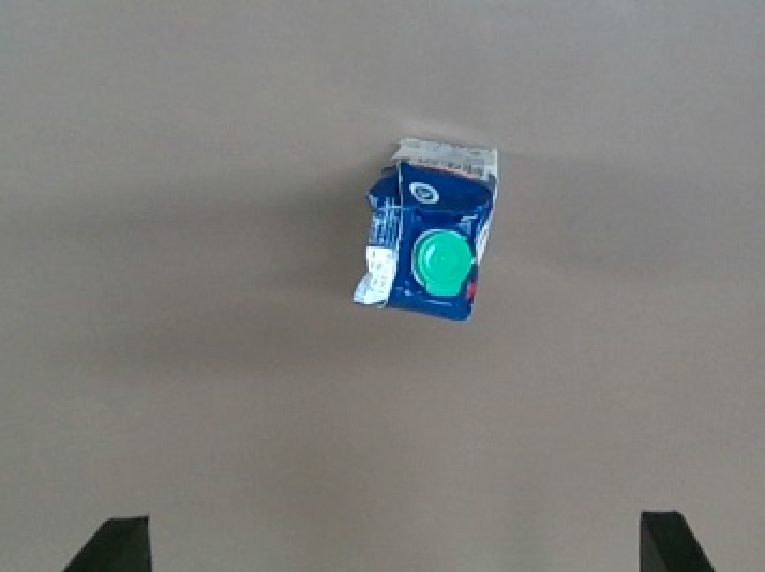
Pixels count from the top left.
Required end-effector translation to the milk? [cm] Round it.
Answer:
1 centimeter to the right / 1 centimeter up / 28 centimeters forward
